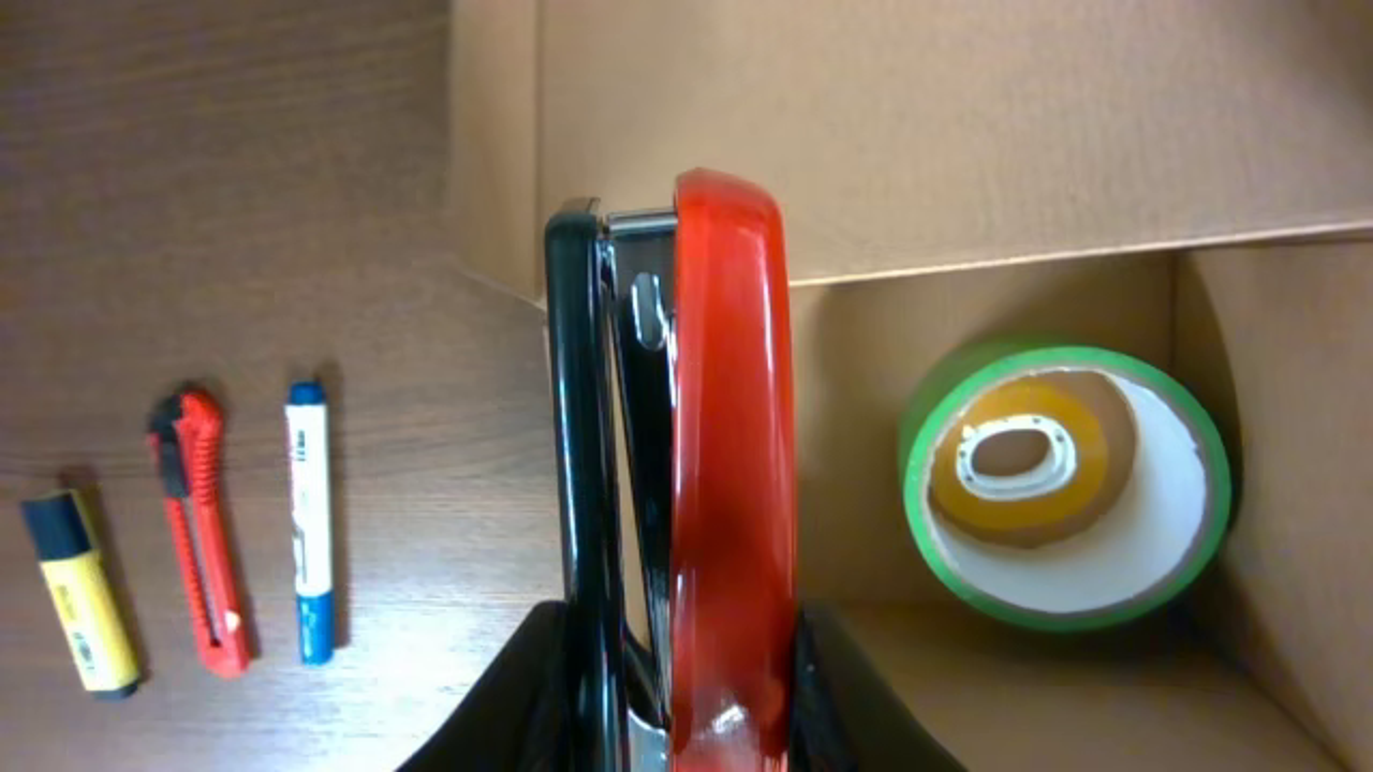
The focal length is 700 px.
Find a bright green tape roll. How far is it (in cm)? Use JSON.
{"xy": [1146, 547], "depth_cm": 21.6}
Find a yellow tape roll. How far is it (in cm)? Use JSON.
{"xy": [1032, 522], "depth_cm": 24.8}
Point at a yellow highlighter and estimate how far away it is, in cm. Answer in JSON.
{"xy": [54, 515], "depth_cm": 35.1}
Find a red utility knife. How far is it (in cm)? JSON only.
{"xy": [183, 421], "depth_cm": 32.8}
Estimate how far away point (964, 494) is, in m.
0.251
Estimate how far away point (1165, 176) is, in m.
0.145
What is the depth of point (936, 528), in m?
0.238
